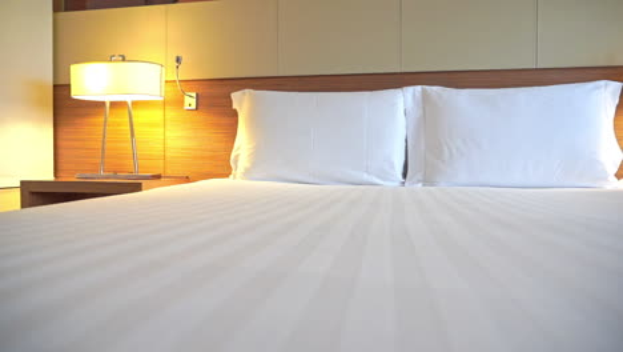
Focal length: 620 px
Query: What does the bedside table measure lengthwise, in feet? Digits only.
Result: 2.2
Query: Can you estimate how wide the table lamp actually is, in feet? Digits only.
Result: 1.2
Query: What's the depth to the table lamp, in feet? Digits only.
Result: 8.5
Query: Give me a length estimate for the lamp base. In feet, please. Digits only.
Result: 1.2
Query: What's the camera depth reading for the lamp base, in feet? Digits only.
Result: 8.5
Query: What's the biggest dimension of the white pillow seen at column 320, row 138, in feet? Digits only.
Result: 2.1
